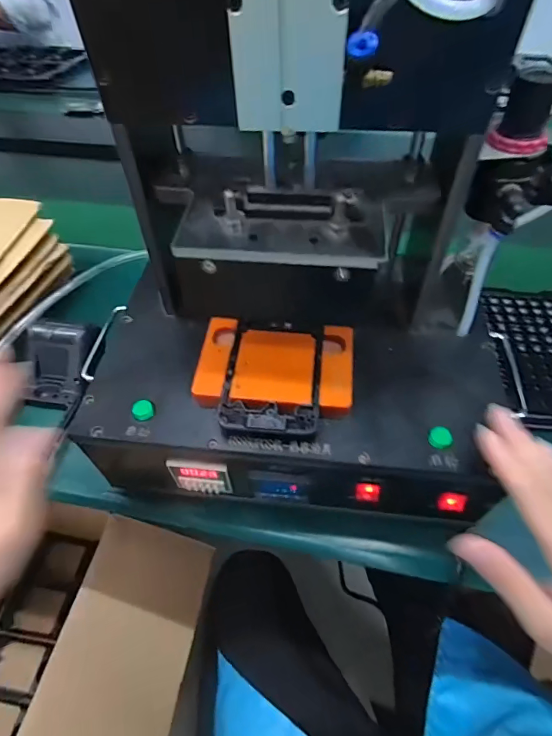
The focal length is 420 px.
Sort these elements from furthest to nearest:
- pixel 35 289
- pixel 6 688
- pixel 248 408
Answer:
1. pixel 6 688
2. pixel 35 289
3. pixel 248 408

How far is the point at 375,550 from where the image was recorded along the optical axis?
14.14 inches

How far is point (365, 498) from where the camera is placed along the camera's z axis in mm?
332

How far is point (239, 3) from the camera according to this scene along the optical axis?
18.9 cm

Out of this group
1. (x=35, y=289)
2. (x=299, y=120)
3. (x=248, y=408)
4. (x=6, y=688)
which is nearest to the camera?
(x=299, y=120)

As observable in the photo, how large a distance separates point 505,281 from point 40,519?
5.190 feet

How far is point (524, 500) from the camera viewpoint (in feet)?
0.81

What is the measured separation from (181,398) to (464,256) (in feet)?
0.86

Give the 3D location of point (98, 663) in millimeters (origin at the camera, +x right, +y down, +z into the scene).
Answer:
(-221, 368, 524)

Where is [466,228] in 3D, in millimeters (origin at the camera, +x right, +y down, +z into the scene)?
(156, -114, 344)

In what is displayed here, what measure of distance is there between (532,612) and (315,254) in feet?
0.77

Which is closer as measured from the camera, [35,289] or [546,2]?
[35,289]

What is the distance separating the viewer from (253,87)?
21.6 centimetres

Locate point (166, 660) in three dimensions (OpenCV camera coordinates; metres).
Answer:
(-0.143, 0.382, 0.549)

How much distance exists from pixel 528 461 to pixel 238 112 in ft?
0.88

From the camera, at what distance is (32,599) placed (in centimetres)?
71.8

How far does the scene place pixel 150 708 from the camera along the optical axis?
520 mm

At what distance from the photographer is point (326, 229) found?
25.7 cm

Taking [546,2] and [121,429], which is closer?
[121,429]

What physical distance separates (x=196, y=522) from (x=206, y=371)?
0.16 meters

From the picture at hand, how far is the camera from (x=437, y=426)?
0.30 m

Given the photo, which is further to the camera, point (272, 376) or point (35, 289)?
point (35, 289)

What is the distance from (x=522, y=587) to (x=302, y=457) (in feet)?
0.48
